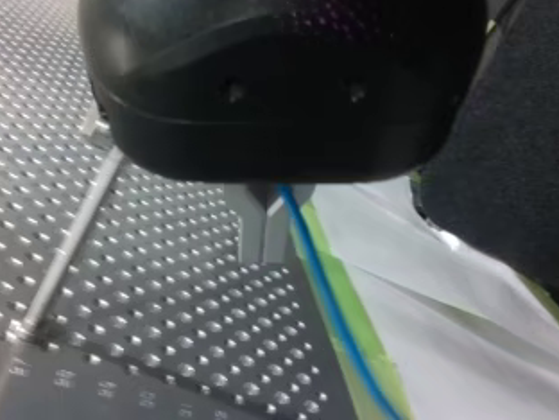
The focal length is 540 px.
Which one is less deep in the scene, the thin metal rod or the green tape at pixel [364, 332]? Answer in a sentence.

Pretty sure it's the thin metal rod.

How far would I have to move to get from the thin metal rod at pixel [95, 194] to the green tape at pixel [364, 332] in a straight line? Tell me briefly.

0.260 m

